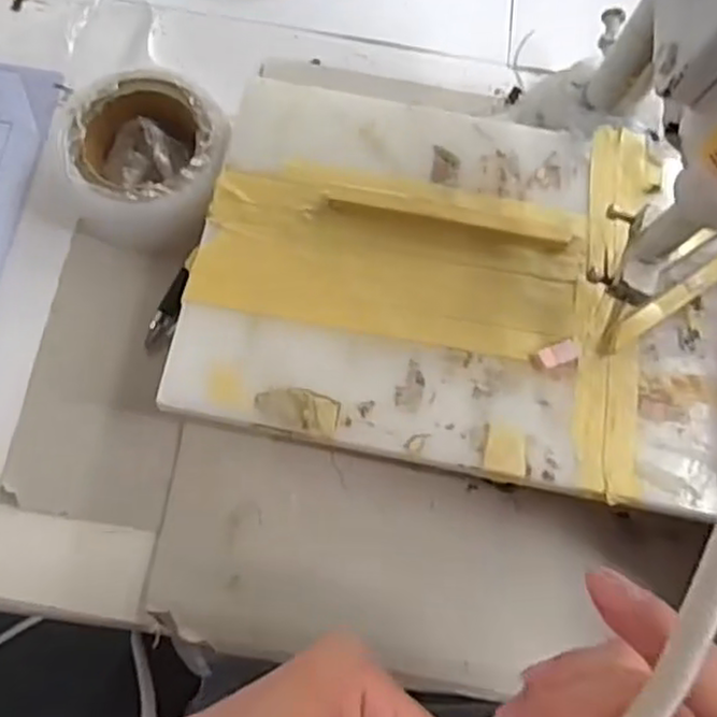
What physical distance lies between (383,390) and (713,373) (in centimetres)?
16.9

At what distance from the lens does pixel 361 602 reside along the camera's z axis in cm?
41.4

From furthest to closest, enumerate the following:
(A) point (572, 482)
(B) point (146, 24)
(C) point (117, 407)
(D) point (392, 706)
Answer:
(B) point (146, 24) → (C) point (117, 407) → (A) point (572, 482) → (D) point (392, 706)

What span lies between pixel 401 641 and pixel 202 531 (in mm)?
118

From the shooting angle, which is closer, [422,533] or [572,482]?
[572,482]

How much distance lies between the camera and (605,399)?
1.263 feet

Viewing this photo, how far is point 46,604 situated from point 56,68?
1.079ft

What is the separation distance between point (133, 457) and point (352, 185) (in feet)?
0.630

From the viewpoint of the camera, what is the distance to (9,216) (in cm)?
43.7

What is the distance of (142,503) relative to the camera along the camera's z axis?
1.334 ft

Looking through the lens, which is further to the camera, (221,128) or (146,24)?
(146,24)

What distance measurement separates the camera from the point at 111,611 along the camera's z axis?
0.391 metres

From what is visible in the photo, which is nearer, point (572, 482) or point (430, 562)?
point (572, 482)

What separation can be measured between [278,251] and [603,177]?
0.188 meters

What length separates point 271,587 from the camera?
40.6cm

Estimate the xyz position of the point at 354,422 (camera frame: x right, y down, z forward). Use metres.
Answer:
(-0.003, 0.030, 0.370)

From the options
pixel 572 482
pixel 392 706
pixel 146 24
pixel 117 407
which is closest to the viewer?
pixel 392 706

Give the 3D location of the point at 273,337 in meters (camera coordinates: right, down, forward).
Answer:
(-0.044, -0.012, 0.378)

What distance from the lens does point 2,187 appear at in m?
0.440

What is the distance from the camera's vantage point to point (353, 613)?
412mm

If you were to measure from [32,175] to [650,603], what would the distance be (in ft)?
1.321

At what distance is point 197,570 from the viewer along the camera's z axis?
1.314 ft

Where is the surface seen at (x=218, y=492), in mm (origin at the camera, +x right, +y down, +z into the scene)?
(-76, 70, 409)
